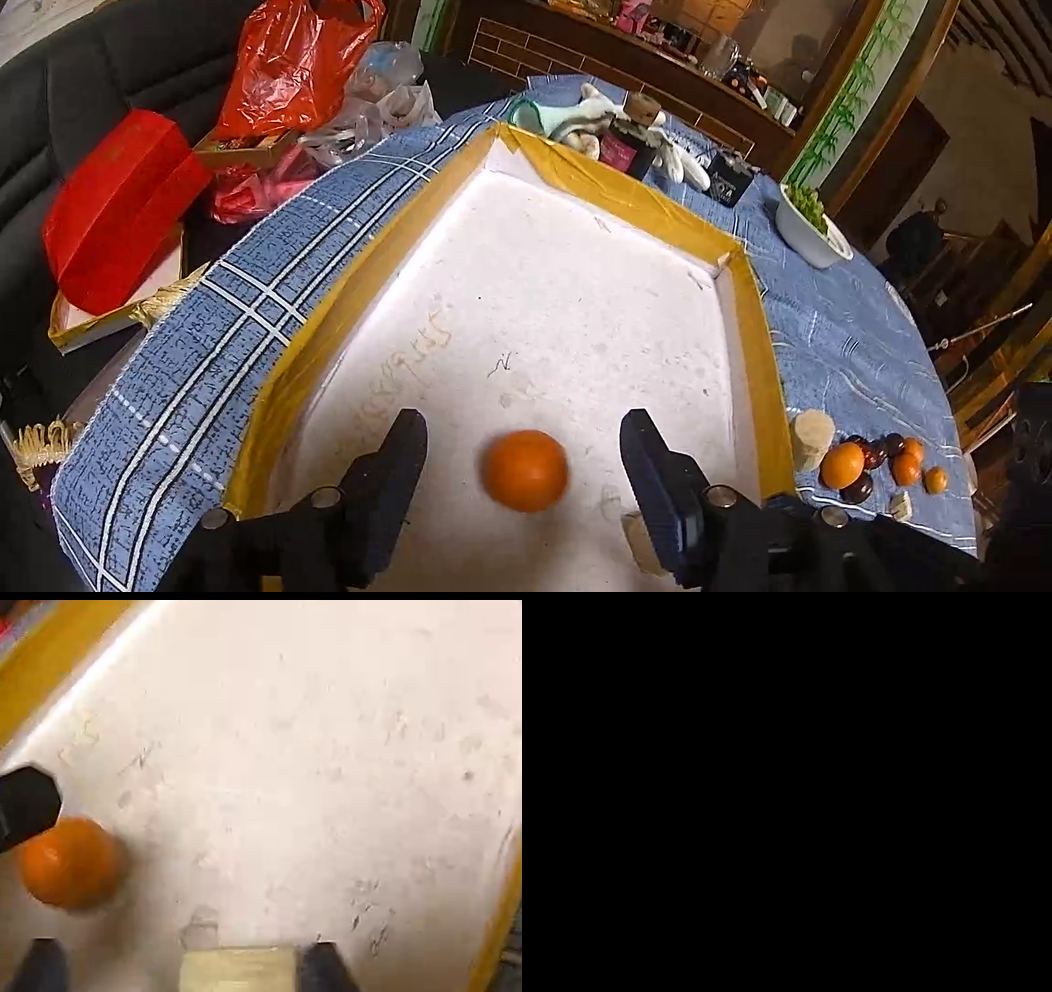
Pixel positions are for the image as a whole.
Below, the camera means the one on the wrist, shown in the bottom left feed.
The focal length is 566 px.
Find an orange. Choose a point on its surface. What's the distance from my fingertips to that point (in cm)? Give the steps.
Where the fingertips would meet: at (185, 962), depth: about 12.9 cm
Orange: at (68, 873), depth: about 18.2 cm
Ahead = object depth - fingertip depth = 18.2 - 12.9 = 5.3 cm
Right of the fingertips: about -3.8 cm
Down from the fingertips: about -1.5 cm
Distance = sqrt(ahead^2 + right^2 + down^2) = sqrt(5.3^2 + (-3.8)^2 + (-1.5)^2) = 6.7 cm
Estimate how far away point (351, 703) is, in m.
0.218
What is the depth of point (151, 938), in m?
0.187
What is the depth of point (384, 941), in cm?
15.8
